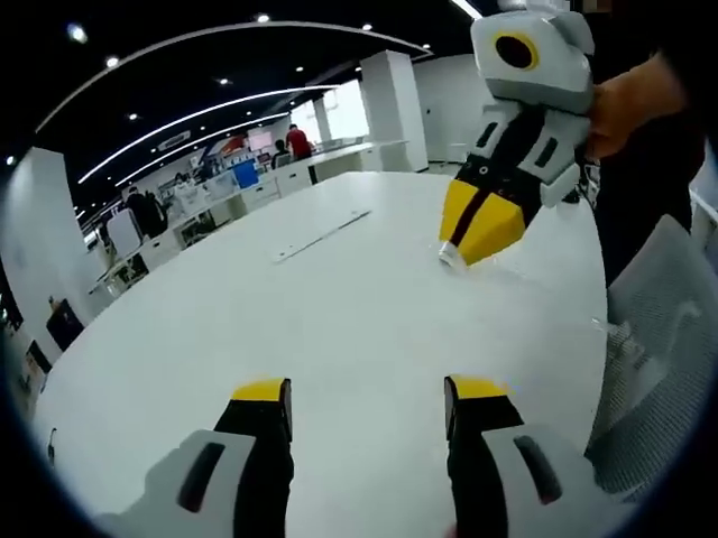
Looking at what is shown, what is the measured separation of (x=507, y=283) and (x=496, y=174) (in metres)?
0.24

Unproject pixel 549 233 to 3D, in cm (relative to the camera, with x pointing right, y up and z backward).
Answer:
(38.9, 7.8, -38.8)

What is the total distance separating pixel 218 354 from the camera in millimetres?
288

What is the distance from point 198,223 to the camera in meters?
3.43

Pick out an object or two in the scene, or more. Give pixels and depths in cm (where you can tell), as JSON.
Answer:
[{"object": "grey mesh chair", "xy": [662, 336]}, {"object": "clear plastic zip bag", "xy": [451, 257]}, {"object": "long thin strip", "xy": [323, 237], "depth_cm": 56.1}, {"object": "white desk", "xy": [224, 325], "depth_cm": 34.4}]

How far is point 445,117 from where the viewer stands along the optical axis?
4136 mm

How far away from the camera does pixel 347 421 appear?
0.19 meters

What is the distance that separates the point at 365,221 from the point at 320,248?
149 millimetres

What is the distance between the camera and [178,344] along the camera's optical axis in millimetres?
317

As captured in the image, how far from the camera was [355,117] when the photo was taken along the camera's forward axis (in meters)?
4.97

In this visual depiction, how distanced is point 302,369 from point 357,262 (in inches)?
8.91

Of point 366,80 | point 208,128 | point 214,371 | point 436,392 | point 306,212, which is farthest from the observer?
point 208,128

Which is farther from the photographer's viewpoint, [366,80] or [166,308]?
[366,80]

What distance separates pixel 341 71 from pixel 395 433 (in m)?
6.22

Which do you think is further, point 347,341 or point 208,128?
point 208,128

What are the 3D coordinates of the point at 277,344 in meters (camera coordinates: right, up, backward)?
(-0.118, -0.100, -0.293)

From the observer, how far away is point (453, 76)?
3.43 meters

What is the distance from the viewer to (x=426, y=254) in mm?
407
